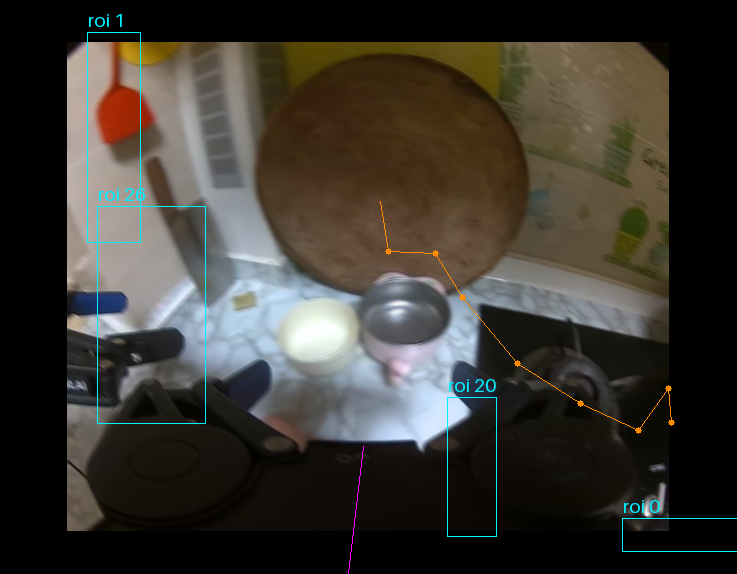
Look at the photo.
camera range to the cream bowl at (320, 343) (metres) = 0.426
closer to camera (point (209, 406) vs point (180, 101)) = point (209, 406)
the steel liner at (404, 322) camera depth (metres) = 0.406
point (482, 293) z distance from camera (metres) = 0.491
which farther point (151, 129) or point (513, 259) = point (513, 259)
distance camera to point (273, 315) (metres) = 0.477
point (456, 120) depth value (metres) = 0.256
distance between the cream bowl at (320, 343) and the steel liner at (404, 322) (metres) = 0.132
